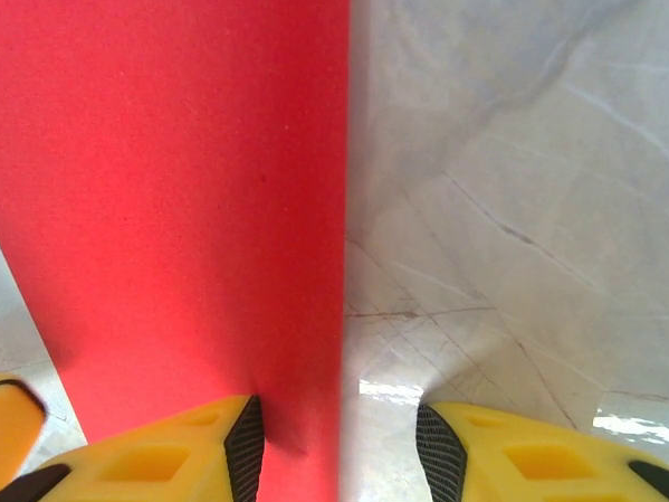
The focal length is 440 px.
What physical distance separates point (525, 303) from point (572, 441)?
0.022m

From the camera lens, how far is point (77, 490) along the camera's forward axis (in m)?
0.057

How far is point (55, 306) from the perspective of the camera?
4.50 inches

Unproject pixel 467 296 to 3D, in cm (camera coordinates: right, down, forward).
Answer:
(2.2, 0.8, 7.2)

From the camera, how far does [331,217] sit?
0.239 ft

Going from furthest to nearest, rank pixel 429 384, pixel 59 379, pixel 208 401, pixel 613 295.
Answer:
1. pixel 59 379
2. pixel 208 401
3. pixel 429 384
4. pixel 613 295

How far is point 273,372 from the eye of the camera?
9.6cm

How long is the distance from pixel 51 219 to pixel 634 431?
0.124 m

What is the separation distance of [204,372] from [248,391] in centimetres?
1.2

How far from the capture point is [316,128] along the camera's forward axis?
0.066 metres

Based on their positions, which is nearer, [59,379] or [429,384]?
[429,384]

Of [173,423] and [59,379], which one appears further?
[59,379]

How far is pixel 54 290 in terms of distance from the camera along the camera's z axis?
0.111 metres

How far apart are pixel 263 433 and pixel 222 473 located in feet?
0.093

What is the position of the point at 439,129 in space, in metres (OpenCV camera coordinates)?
(0.014, -0.017, 0.060)

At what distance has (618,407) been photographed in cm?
7.3

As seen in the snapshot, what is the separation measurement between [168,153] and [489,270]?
5.9cm

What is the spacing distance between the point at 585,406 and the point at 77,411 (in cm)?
13.9

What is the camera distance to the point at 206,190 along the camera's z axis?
0.080 meters

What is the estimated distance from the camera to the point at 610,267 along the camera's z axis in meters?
0.062

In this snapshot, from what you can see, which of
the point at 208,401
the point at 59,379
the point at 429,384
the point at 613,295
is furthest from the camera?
the point at 59,379

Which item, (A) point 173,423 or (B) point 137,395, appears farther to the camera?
(B) point 137,395

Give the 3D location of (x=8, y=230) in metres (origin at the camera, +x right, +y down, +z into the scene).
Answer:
(-0.078, -0.005, 0.105)
